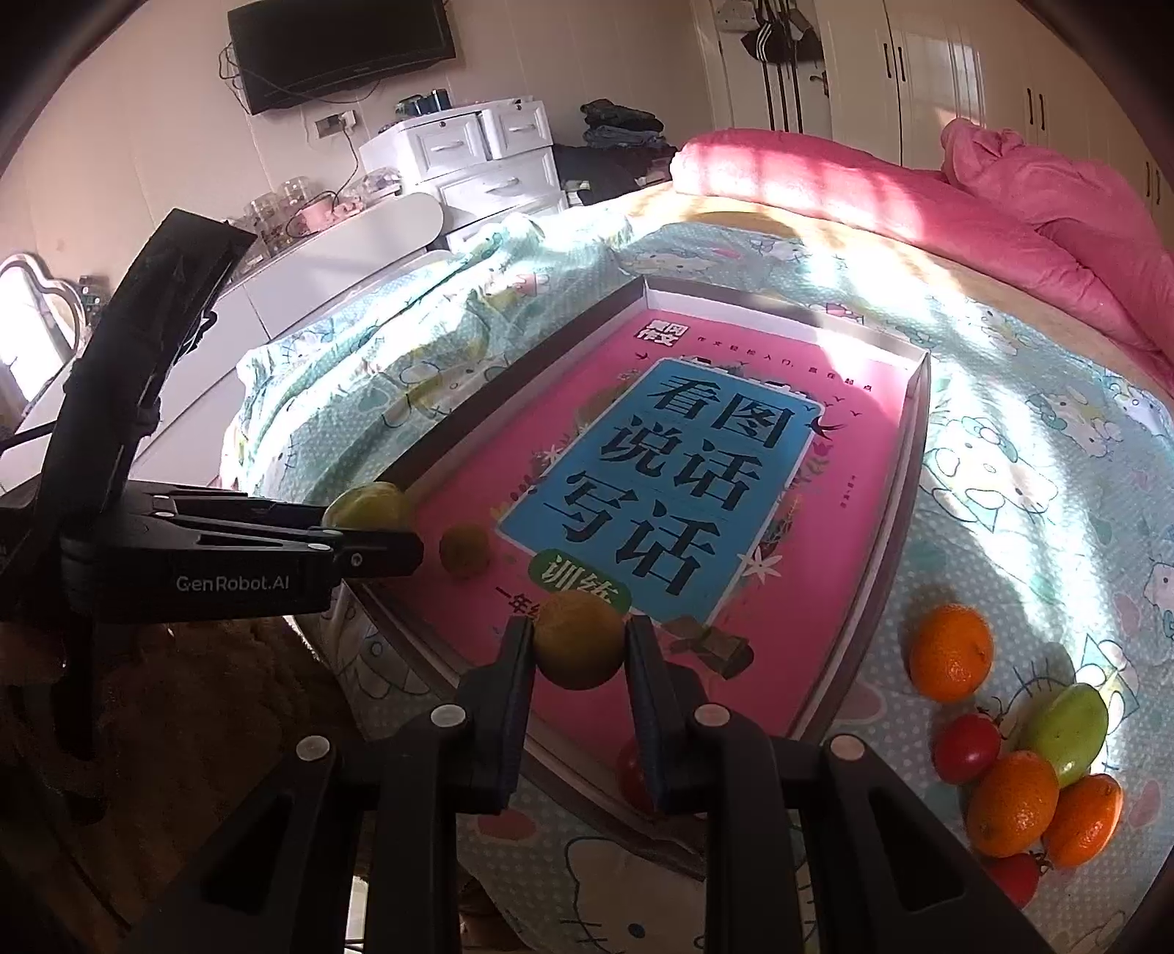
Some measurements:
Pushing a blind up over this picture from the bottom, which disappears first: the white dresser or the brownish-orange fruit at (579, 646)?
The brownish-orange fruit

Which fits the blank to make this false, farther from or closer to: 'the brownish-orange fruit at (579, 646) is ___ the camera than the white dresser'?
Farther from

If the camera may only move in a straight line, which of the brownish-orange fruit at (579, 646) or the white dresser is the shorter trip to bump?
The brownish-orange fruit

